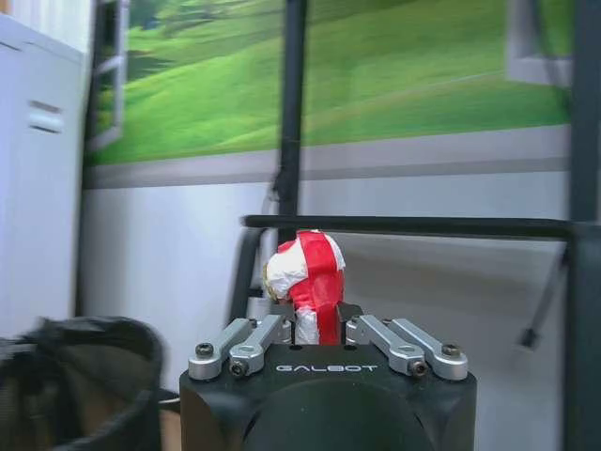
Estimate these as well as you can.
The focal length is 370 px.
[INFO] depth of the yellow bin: can't see any yellow bin
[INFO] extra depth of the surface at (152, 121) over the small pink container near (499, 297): not in this picture
